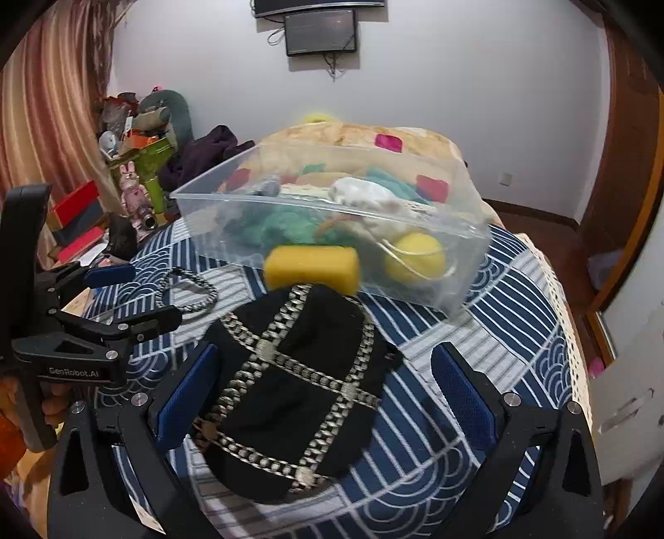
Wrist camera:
farthest of the spot at pixel x=362, y=114 and the spot at pixel x=367, y=69 ... The spot at pixel x=362, y=114
lens-to-spot at pixel x=371, y=344 distance ... 134 mm
lens-to-spot at pixel x=269, y=399 distance ... 97 mm
excess range of the spot at pixel x=339, y=88 relative to the spot at pixel x=443, y=205 ... 914 mm
the spot at pixel x=482, y=154 z-depth ... 1277 mm
dist the spot at pixel x=362, y=114 to the spot at pixel x=269, y=399 ... 1569 mm
